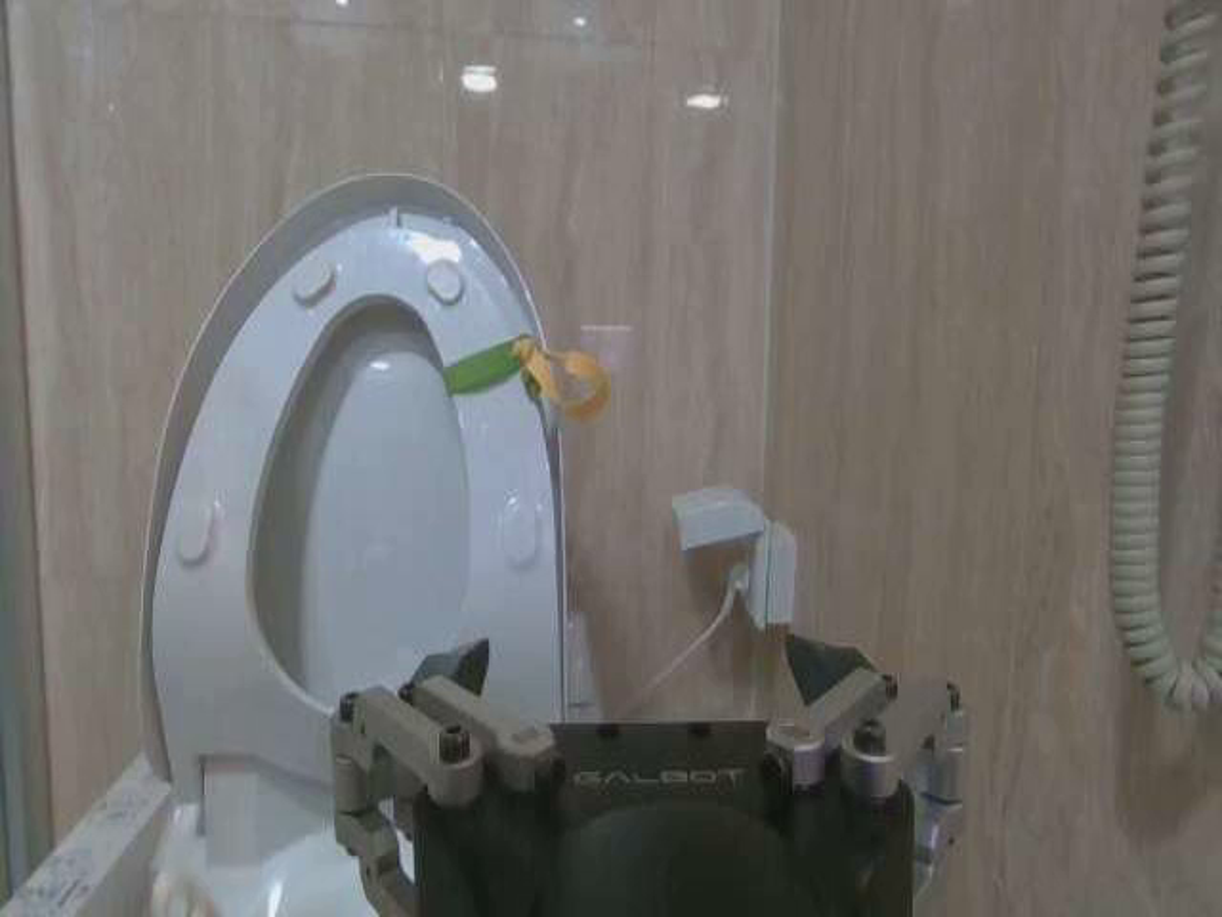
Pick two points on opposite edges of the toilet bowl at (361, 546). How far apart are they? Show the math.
Real size ≈ 38.2 cm
Edges: (147, 546), (562, 546)
Size in pixels = 562 - 147 = 415 px
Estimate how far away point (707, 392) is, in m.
0.988
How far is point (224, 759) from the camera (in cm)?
61.3
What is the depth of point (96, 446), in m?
0.919
